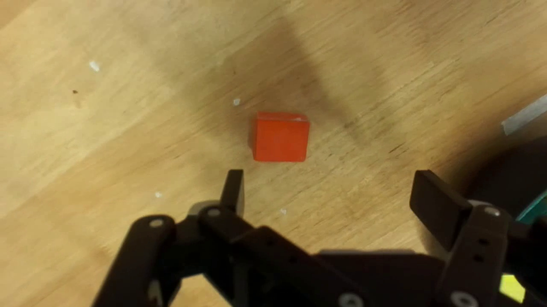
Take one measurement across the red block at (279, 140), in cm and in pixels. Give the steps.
Real span ≈ 3.1 cm
Opposite edges: (279, 161), (280, 112)
Apparent span = sqrt((280 - 279)^2 + (161 - 112)^2) = 49 px
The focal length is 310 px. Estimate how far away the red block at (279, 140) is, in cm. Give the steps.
Depth = focal length * real span / apparent span = 310 * 3.1 / 49 = 19.6 cm
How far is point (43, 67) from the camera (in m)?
0.174
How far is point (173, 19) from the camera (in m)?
0.172
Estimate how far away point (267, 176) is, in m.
0.218
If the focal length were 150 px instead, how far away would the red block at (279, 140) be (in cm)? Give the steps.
Depth = focal length * real span / apparent span = 150 * 3.1 / 49 = 9.5 cm
